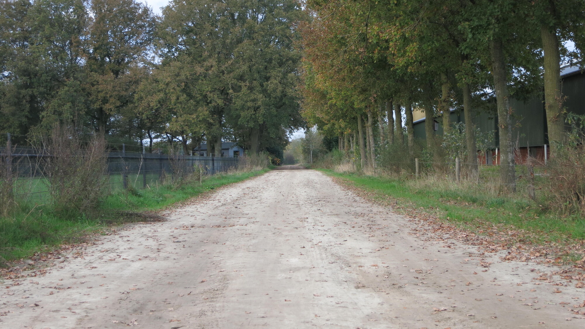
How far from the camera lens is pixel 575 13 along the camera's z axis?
12.8 m

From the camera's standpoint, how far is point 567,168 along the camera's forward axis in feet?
31.7

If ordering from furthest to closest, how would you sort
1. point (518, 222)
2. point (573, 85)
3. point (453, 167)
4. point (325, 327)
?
point (573, 85) > point (453, 167) > point (518, 222) > point (325, 327)

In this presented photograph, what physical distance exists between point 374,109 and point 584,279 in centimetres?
2327

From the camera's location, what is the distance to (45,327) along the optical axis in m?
4.50

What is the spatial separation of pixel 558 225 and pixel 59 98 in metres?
40.5

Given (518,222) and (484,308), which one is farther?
(518,222)

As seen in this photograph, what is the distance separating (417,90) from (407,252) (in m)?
16.0

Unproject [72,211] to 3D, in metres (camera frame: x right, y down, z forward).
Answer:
(-5.28, 1.13, 10.95)

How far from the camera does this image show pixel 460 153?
61.4 ft

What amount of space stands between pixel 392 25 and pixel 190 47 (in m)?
35.7

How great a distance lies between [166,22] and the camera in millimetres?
45500

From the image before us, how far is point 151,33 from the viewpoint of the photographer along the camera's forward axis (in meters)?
48.8

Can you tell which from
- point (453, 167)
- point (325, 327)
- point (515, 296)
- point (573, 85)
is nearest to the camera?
point (325, 327)

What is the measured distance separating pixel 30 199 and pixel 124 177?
20.1 feet

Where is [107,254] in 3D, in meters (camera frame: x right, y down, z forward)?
(-3.21, 1.57, 7.93)

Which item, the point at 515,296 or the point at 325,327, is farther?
the point at 515,296

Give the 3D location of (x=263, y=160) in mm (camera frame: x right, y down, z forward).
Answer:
(-3532, -520, 55938)

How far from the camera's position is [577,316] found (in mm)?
4566

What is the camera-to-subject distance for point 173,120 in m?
45.0

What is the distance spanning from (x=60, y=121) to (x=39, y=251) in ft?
113

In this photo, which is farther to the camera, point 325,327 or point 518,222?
point 518,222

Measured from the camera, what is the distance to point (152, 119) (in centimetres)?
4822
